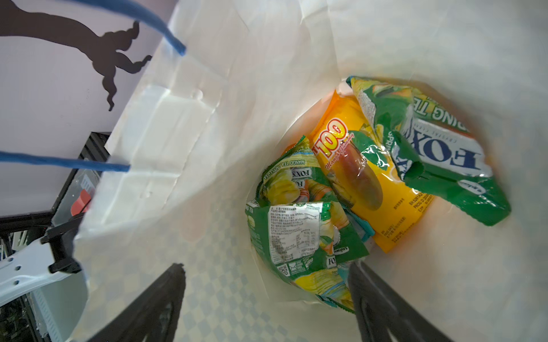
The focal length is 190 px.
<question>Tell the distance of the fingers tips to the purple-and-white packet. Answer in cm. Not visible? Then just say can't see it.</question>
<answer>can't see it</answer>
<question>Find the left/right offset of the labelled green packet at (296, 233) relative to the tips of the gripper. Answer in cm. Count right as positive. Not visible? Then just say can't see it.</question>
<answer>3.1</answer>
<question>Locate a yellow gummy packet and estimate the distance from the camera (cm). Not visible? Then just say can't see it.</question>
<answer>(356, 177), 25.5 cm</answer>
